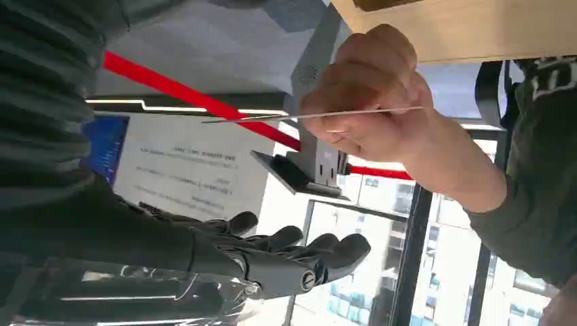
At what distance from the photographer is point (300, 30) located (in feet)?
6.352

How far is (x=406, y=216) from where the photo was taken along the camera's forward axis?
10.633 feet

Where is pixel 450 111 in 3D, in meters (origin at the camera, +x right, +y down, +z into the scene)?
(1.575, -0.519, 2.848)

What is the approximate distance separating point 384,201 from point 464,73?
5.670 ft

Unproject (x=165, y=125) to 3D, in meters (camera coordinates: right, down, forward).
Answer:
(-1.692, -0.546, 4.035)

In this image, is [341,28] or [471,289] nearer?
[341,28]

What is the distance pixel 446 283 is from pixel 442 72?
6.842 ft

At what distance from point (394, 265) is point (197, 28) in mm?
2990

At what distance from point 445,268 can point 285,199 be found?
1.812 m

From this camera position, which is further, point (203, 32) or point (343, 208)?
point (343, 208)

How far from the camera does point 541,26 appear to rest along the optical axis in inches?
14.82

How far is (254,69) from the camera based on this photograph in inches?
109.86

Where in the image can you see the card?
[312, 115]

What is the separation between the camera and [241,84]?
3273 millimetres

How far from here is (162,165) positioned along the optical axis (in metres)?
3.922

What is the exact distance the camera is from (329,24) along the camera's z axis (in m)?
1.323

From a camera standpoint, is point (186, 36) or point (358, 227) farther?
point (358, 227)

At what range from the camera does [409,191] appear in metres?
3.287
